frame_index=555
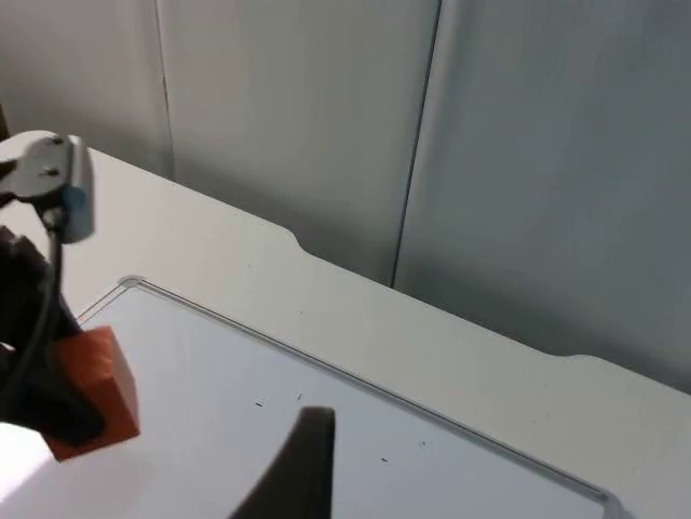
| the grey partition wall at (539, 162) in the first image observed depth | 0.701 metres |
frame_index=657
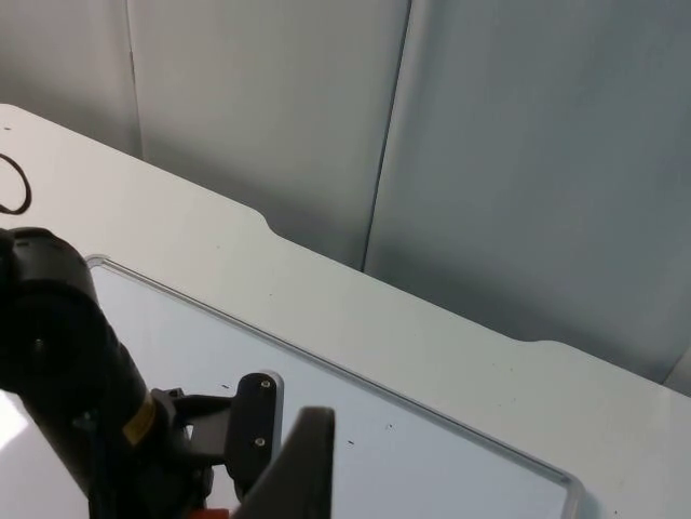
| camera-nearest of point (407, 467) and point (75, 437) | point (75, 437) |
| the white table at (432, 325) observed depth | 0.776 metres |
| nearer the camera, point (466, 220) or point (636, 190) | point (636, 190) |
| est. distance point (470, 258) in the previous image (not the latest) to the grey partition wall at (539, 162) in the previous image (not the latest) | 0.163 metres |
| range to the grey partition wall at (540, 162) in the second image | 0.695 metres |
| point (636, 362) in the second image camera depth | 0.783 metres |
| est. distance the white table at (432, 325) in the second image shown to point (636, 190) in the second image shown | 0.262 metres |
